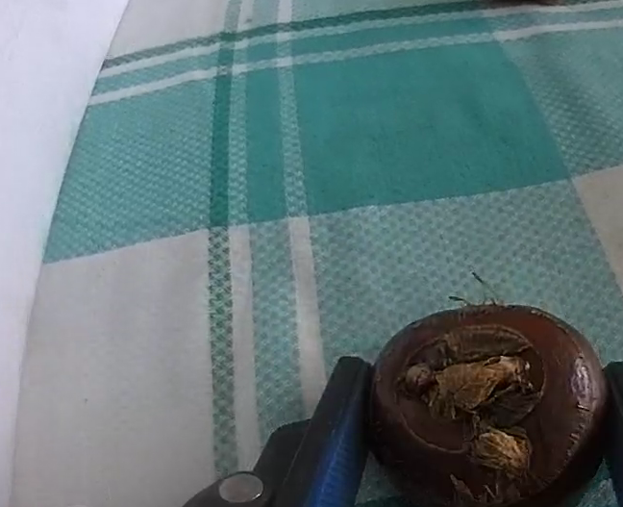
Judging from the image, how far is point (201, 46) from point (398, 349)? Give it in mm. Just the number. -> 157
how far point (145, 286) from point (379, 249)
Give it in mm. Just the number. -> 63
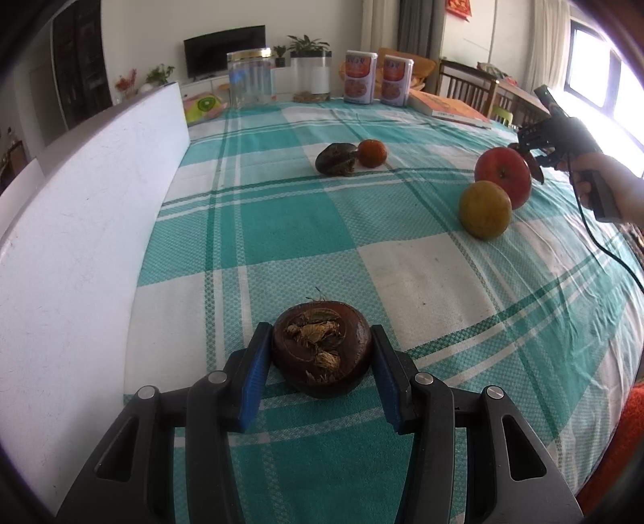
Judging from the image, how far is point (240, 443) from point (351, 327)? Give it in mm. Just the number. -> 75
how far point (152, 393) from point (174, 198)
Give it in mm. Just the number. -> 195
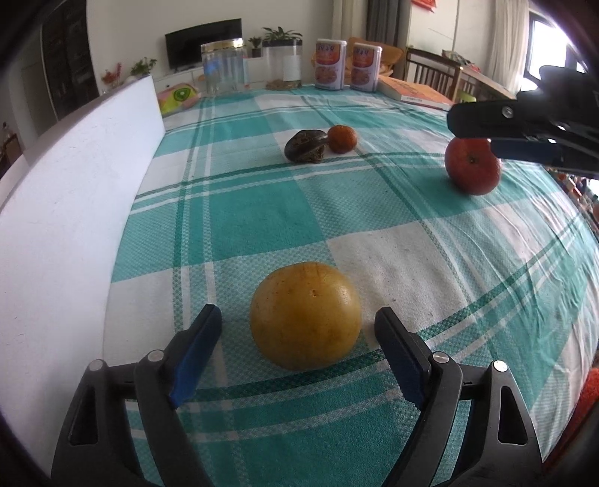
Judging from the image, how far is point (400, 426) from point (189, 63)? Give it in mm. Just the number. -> 2974
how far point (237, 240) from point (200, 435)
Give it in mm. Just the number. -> 118
